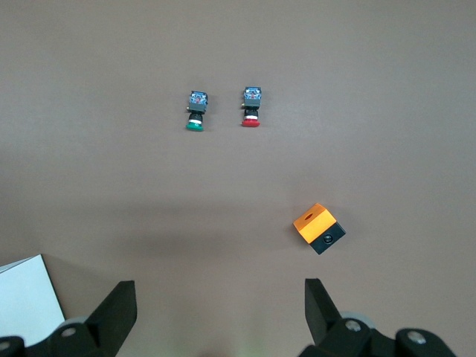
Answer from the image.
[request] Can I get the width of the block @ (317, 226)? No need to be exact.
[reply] 7 cm.
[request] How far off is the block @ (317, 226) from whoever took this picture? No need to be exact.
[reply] 57 cm.
